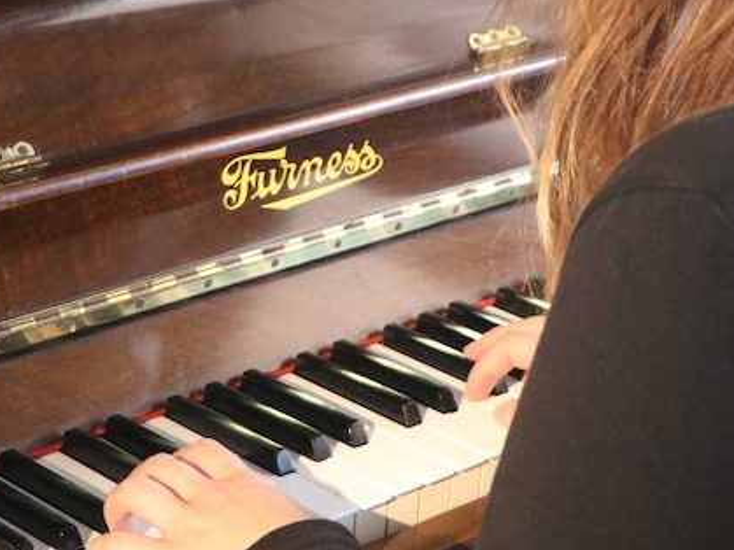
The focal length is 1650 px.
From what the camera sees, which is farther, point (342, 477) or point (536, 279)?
point (536, 279)

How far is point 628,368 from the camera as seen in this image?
0.74m

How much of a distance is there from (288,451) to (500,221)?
46 centimetres

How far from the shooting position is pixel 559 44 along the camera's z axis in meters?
1.19

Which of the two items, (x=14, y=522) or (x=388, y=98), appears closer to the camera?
(x=14, y=522)

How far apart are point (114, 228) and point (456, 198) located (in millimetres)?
408

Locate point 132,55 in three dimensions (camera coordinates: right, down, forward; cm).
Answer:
(-21, -20, 151)

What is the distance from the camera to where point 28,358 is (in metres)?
1.47

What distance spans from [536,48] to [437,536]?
24.0 inches

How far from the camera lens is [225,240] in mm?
1585

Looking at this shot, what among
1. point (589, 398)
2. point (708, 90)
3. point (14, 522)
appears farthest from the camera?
point (14, 522)

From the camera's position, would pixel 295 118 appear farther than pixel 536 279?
No

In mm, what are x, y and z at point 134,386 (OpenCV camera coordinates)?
(-212, 101, 1533)

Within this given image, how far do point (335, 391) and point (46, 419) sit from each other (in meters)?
0.28

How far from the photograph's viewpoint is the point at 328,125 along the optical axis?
62.0 inches

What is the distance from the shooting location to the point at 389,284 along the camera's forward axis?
1.71 metres

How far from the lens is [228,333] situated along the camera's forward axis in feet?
5.22

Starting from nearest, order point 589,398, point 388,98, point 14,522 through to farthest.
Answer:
point 589,398
point 14,522
point 388,98

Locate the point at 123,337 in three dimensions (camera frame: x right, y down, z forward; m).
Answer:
(-0.22, 0.06, 1.52)

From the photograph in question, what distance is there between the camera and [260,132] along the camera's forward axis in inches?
60.3

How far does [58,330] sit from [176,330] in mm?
122

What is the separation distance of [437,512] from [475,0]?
0.59m

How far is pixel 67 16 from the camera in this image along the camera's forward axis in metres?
1.47
